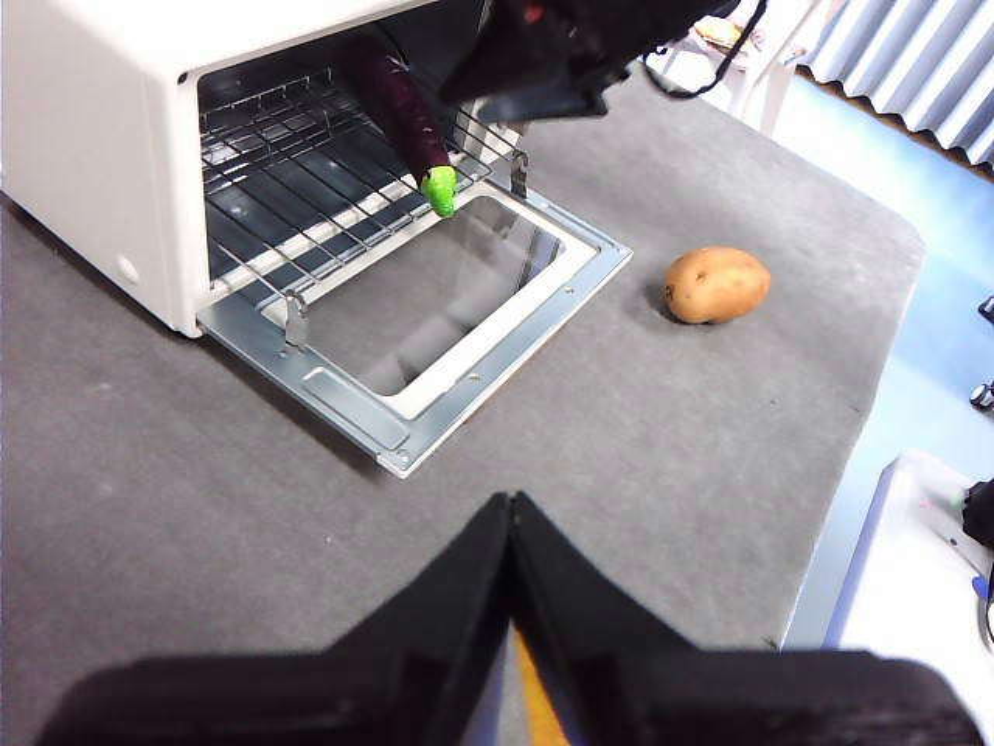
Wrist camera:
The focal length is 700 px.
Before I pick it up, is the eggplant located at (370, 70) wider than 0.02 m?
Yes

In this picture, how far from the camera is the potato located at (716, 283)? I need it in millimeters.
570 mm or so.

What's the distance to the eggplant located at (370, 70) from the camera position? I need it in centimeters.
47.4 cm.

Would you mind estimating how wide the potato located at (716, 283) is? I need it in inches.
2.4 in

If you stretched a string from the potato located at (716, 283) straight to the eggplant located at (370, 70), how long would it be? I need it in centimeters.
Best guess: 30.6 cm.

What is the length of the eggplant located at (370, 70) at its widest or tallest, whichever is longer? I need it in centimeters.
It measures roughly 12.9 cm.

